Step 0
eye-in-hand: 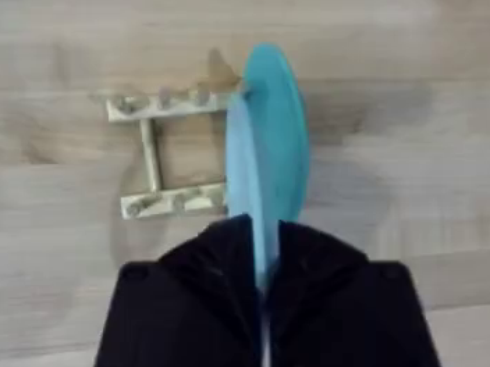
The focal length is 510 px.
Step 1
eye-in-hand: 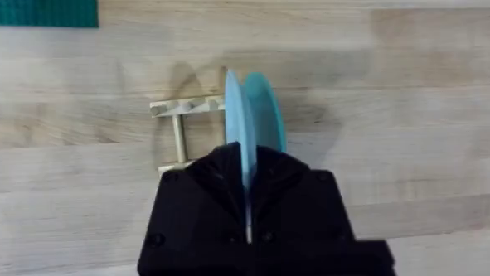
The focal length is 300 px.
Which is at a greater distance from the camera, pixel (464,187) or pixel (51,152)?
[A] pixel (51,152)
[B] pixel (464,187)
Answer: B
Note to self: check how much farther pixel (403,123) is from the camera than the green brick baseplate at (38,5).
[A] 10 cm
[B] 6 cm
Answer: B
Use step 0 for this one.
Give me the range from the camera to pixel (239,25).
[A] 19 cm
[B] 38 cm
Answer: B
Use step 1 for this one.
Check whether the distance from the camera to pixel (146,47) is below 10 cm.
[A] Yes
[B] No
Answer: B
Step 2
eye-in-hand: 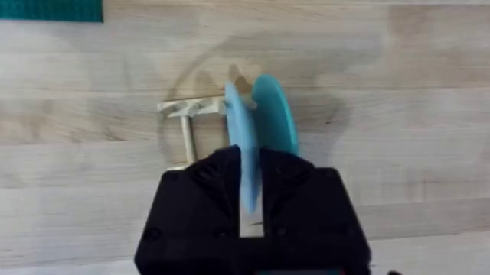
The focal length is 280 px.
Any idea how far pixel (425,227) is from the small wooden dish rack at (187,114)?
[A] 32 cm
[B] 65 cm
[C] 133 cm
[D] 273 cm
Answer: A
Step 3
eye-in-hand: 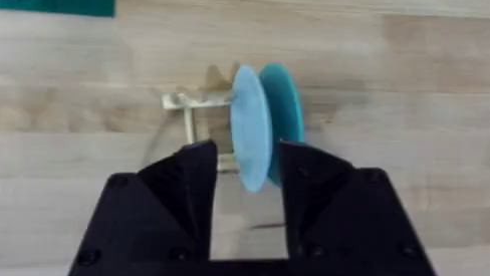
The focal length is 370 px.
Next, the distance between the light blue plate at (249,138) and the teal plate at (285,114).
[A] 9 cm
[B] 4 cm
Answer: B
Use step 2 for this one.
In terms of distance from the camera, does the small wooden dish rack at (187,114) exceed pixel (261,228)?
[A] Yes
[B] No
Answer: B
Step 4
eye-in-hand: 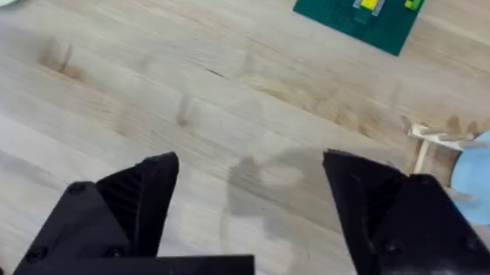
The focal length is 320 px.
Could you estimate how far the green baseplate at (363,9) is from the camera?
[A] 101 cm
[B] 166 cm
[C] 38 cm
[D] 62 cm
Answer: C
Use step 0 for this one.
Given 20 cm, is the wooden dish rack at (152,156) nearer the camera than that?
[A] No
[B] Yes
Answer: A
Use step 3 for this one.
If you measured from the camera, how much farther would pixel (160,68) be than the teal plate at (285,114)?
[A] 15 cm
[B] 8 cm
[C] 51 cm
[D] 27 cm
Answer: B
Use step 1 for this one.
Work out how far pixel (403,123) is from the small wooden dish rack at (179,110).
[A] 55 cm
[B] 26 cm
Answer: B
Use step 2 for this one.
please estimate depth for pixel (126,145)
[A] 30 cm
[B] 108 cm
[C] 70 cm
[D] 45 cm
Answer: A
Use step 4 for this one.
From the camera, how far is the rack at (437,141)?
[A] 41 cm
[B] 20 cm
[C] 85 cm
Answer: A
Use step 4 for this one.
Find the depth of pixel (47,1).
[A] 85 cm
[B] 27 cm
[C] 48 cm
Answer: C
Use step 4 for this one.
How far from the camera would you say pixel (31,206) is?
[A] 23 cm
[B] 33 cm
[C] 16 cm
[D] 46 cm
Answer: D
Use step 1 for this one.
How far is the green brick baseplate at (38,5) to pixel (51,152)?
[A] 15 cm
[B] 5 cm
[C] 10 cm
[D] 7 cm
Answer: A
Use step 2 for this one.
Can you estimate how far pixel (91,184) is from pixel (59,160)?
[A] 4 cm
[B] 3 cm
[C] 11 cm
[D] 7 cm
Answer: A
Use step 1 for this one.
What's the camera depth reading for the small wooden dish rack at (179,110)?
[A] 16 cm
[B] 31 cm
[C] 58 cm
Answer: B
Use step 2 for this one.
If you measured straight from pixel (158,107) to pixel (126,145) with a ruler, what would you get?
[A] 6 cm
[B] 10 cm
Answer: A
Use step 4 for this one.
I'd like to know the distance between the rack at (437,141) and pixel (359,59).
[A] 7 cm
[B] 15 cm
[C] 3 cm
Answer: B
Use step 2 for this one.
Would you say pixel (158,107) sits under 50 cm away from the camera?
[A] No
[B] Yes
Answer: B
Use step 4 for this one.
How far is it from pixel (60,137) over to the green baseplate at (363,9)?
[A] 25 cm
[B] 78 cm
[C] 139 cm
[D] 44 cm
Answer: D
